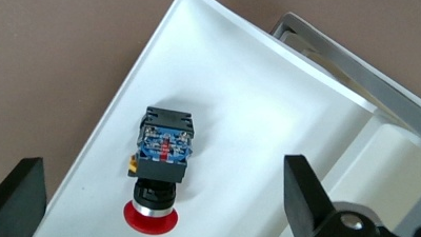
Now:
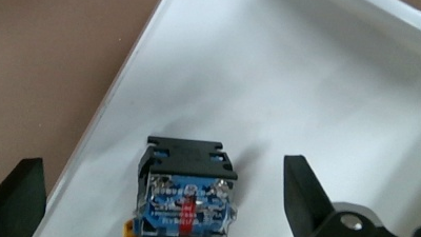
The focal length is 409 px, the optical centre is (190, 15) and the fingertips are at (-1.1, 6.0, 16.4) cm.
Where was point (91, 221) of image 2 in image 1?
[112, 155]
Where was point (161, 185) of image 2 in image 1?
[150, 132]
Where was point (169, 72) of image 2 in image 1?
[160, 72]
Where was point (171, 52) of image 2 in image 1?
[161, 61]
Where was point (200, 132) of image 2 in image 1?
[178, 106]
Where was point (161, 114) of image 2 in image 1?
[155, 95]
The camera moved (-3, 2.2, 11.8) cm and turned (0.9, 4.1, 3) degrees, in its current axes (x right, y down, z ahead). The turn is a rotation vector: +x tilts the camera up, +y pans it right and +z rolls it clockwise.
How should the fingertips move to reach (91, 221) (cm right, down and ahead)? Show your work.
Match in image 1: (112, 155)
Lens distortion: small
With the camera's turn undone = (112, 155) rotated by (-0.9, -4.1, -3) degrees = (89, 169)
Parallax in y = 169 - 221 = -52 px
Pixels from centre = 169 - 15 = 154 px
Depth = (focal length · move down - pixels from centre · move ahead) / parallax = (409 · 2.2 - 154 · 11.8) / (-52) = (899.8 - 1817.2) / (-52) = -917.4 / (-52) = 17.6 cm
Right of the camera = (x - centre x) · depth / focal length = (91 - 190) · 17.6 / 409 = -4.3 cm
Down from the camera = (y - centre y) · depth / focal length = (221 - 15) · 17.6 / 409 = 8.9 cm
From the fingertips = (right, down, depth) - fingertips = (-4.3, 8.9, 17.6) - (-1.1, 6.0, 16.4) = (-3.2, 2.9, 1.2) cm
Would closing now pinch that exact spot? no
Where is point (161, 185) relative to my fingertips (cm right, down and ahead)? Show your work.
Match in image 1: (150, 132)
Lens distortion: small
With the camera's turn undone = (150, 132) rotated by (-0.9, -4.1, -3) degrees = (126, 143)
Parallax in y = 143 - 185 = -42 px
Pixels from centre = 143 - 15 = 128 px
Depth = (focal length · move down - pixels from centre · move ahead) / parallax = (409 · 2.2 - 128 · 11.8) / (-42) = (899.8 - 1510.4) / (-42) = -610.6 / (-42) = 14.5 cm
Right of the camera = (x - centre x) · depth / focal length = (161 - 190) · 14.5 / 409 = -1.0 cm
Down from the camera = (y - centre y) · depth / focal length = (185 - 15) · 14.5 / 409 = 6.0 cm
From the fingertips = (right, down, depth) - fingertips = (-1.0, 6.0, 14.5) - (-1.1, 6.0, 16.4) = (0.1, 0.0, -1.9) cm
Would closing now pinch that exact spot? yes
